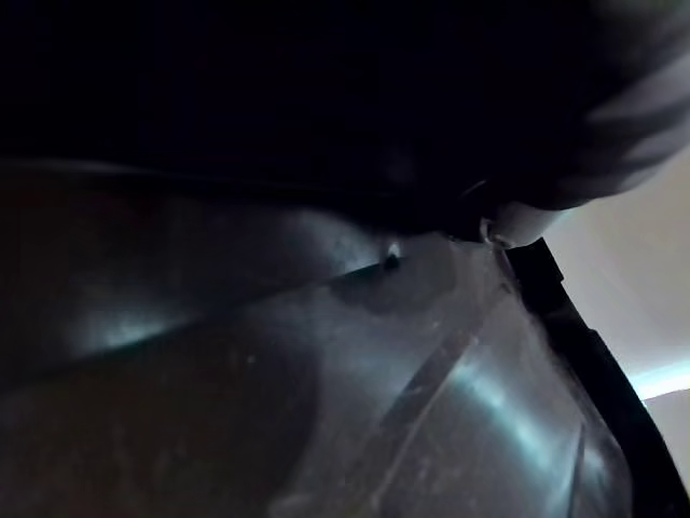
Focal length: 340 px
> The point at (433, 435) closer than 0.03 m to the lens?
No
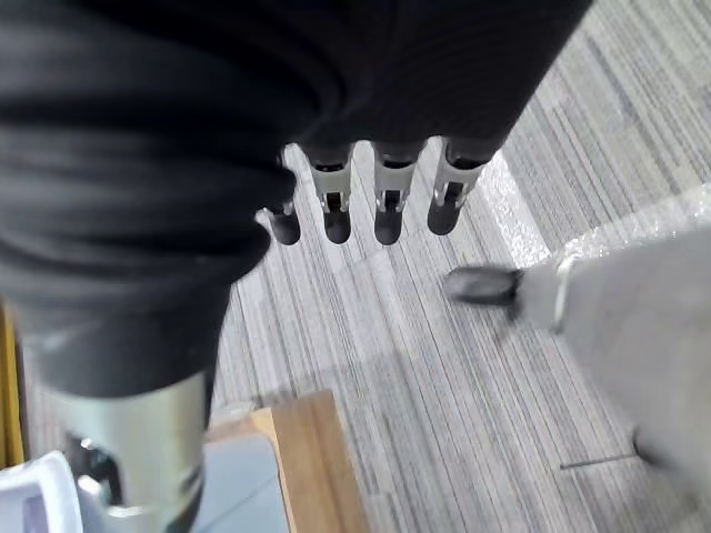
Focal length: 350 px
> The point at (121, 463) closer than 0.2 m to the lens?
Yes
